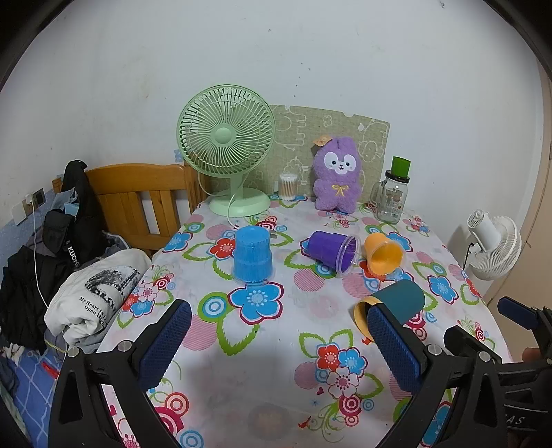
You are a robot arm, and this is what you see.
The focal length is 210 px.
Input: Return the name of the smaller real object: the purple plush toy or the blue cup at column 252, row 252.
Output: the blue cup
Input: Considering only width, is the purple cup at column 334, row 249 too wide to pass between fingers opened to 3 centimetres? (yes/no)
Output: yes
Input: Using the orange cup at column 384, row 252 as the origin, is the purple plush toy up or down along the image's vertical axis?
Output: up
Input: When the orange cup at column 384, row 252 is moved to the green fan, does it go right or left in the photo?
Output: left
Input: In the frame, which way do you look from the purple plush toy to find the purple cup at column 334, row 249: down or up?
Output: down
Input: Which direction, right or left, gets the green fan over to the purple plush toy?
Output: right
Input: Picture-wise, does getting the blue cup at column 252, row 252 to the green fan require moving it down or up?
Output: up
